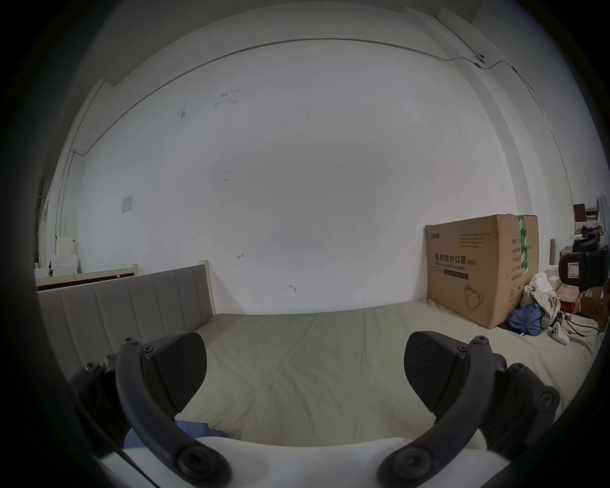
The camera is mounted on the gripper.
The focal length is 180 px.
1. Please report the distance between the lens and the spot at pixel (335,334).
766 mm
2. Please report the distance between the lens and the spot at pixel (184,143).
1175 mm
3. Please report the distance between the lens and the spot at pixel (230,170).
1146 mm
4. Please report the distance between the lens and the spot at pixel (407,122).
1051 mm
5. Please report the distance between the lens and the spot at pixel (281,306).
1120 mm
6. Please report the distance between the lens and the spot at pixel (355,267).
1094 mm
